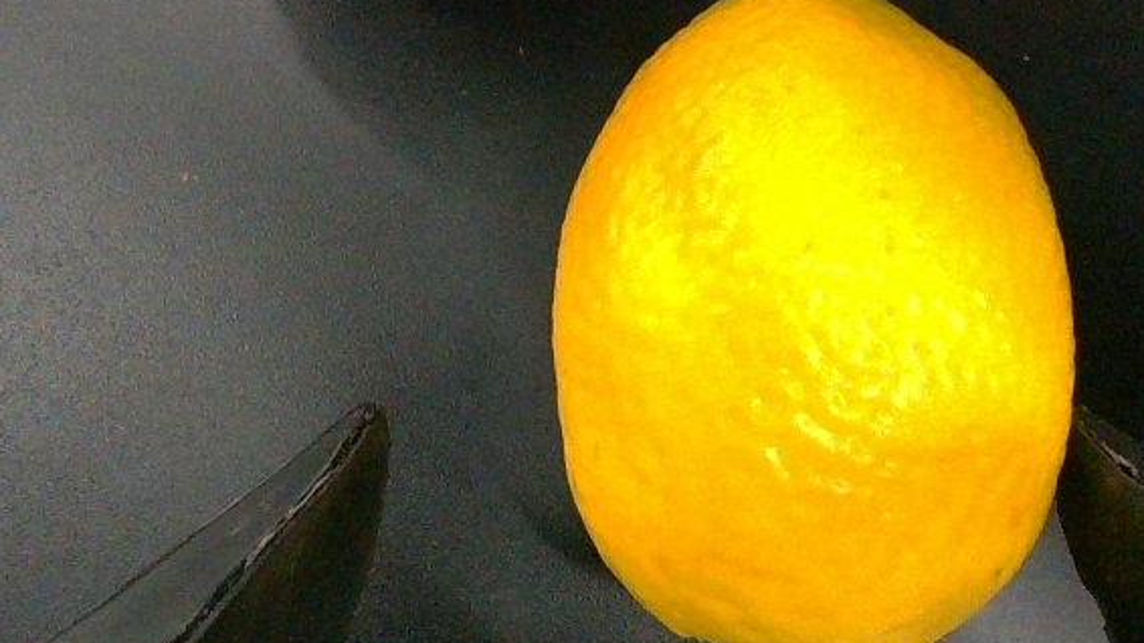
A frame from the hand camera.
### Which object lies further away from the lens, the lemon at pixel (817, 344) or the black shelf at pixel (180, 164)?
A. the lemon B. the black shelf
B

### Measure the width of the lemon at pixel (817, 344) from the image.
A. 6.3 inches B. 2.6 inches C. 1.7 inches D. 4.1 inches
B

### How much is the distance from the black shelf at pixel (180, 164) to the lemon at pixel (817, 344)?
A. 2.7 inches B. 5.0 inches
B

